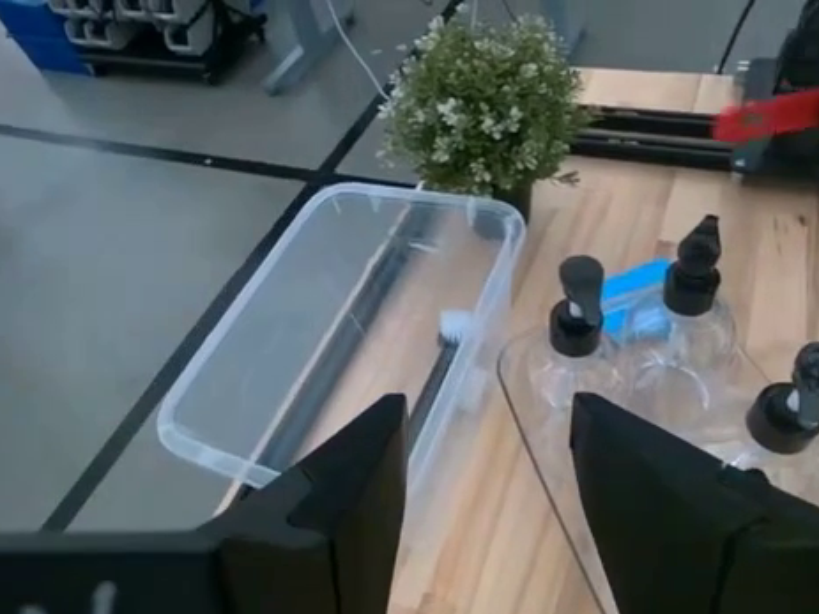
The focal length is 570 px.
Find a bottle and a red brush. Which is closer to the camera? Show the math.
Bottle: at (678, 328), depth: about 35.1 cm
Red brush: at (788, 114), depth: about 30.9 cm
Depths: 30.9 < 35.1
Answer: red brush
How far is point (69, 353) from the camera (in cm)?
187.0
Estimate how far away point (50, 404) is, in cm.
174.9
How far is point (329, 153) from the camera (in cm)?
230.2
